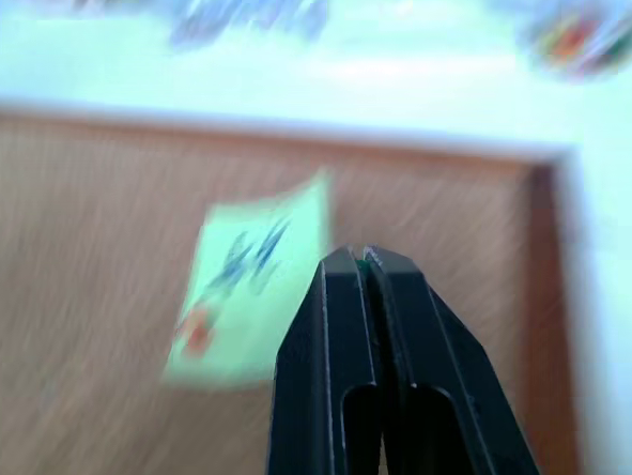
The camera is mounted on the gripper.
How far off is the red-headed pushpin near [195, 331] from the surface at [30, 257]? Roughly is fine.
0.08 m

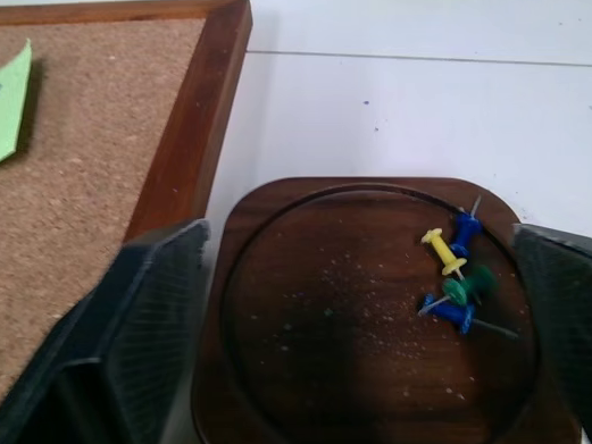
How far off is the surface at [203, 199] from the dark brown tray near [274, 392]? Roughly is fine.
0.07 m

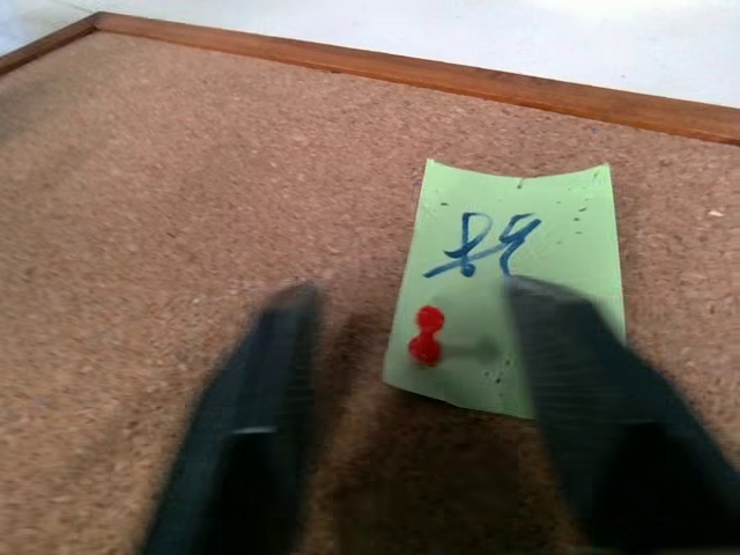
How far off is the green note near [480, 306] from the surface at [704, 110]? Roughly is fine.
0.11 m

